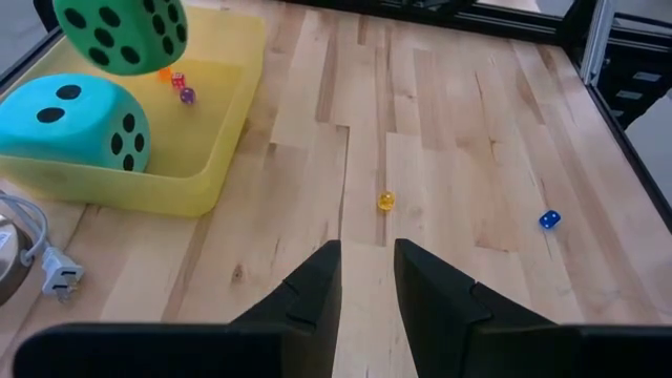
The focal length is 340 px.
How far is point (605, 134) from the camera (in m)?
0.451
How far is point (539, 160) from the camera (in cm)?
40.7
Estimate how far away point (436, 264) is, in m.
0.086
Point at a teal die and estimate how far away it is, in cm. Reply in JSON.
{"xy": [74, 120], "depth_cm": 25.1}
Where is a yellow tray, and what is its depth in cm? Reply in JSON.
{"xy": [175, 189], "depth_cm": 26.2}
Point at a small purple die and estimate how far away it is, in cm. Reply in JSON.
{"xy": [187, 95], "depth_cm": 38.5}
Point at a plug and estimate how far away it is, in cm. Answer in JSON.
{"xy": [64, 272], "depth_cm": 24.7}
